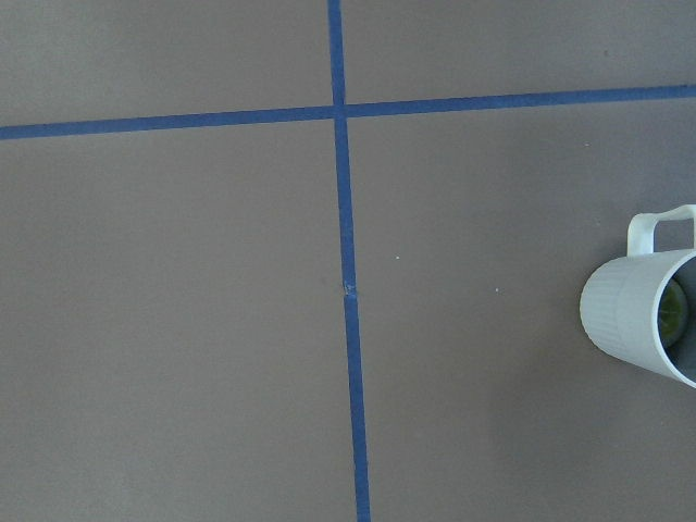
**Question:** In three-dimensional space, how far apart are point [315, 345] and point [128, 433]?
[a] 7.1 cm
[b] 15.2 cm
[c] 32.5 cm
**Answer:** b

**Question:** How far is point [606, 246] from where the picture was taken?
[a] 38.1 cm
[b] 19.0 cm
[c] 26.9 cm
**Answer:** a

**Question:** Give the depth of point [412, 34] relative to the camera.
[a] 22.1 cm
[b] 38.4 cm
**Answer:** b

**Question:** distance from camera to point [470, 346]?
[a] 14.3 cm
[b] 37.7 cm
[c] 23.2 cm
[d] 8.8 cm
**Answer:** b

